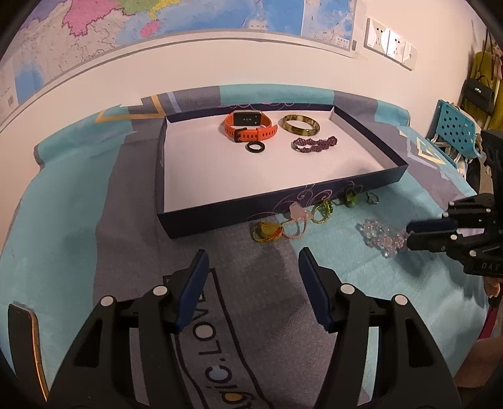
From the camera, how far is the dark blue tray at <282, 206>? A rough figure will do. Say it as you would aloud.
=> sixteen centimetres
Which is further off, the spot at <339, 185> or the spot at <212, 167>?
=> the spot at <212, 167>
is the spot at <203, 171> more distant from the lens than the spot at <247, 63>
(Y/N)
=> N
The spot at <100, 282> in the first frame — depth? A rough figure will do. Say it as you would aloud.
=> eleven centimetres
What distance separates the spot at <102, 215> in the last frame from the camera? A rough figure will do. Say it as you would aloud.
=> fifteen centimetres
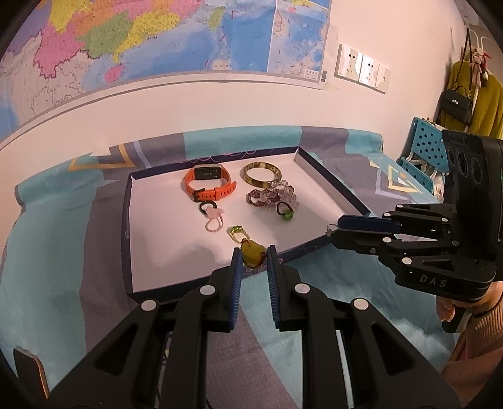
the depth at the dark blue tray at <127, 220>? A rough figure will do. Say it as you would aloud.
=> nineteen centimetres
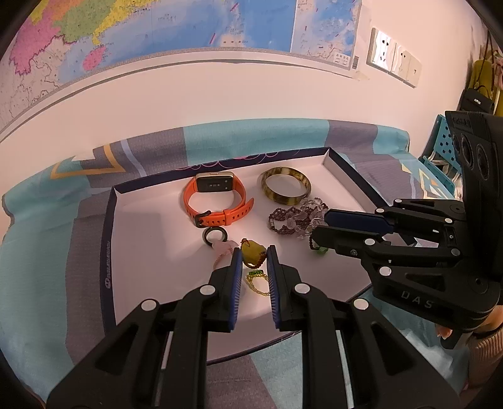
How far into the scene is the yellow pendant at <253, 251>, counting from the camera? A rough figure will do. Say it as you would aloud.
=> twelve centimetres
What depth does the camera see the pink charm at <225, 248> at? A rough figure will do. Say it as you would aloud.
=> sixteen centimetres
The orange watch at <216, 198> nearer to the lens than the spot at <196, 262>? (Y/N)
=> N
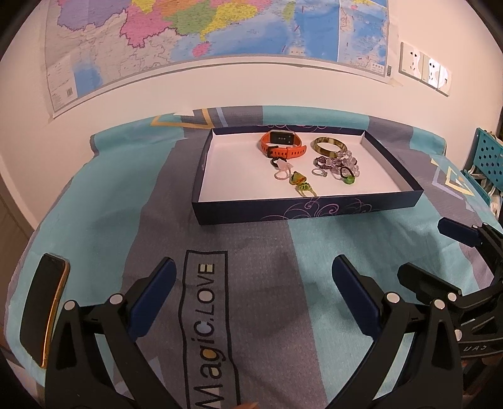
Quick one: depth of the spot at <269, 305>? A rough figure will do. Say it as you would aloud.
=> fourteen centimetres
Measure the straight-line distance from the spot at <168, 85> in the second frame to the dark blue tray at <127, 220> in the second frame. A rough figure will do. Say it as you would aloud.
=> twenty-three centimetres
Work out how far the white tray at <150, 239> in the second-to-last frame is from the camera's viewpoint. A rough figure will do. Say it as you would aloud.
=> seventeen centimetres
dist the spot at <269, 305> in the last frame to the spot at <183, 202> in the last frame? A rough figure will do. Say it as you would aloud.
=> fifteen centimetres
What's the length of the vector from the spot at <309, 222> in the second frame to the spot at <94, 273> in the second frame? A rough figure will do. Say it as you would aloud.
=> twenty-eight centimetres
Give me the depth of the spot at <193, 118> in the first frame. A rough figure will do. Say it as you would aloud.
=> twenty-five centimetres
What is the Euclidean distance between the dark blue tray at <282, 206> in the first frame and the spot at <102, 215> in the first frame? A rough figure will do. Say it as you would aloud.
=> eighteen centimetres
